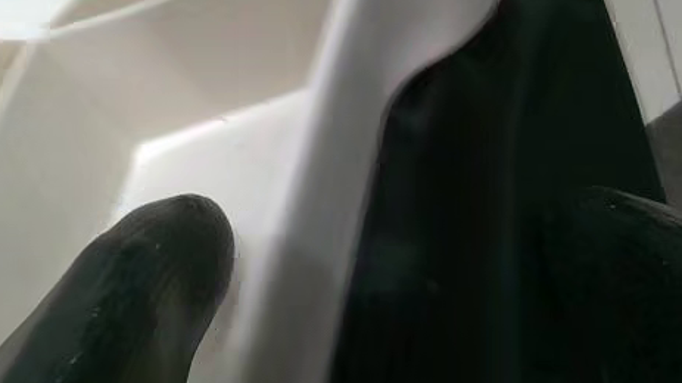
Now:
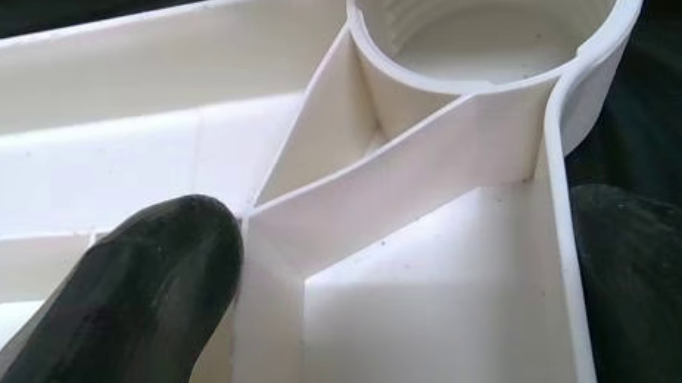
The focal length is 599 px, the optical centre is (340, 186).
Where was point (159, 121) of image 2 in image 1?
out of view
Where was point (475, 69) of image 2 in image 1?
out of view
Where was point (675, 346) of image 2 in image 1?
on the gripper
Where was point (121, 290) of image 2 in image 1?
on the gripper
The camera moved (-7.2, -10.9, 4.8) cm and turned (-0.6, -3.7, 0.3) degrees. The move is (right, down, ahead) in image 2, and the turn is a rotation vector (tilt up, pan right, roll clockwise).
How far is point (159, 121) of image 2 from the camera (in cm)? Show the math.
Same point in image 1: out of view, so can't triangulate
Estimated depth ≈ 14.4 cm
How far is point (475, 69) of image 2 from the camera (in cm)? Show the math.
Same point in image 1: out of view, so can't triangulate
Estimated depth ≈ 12.3 cm
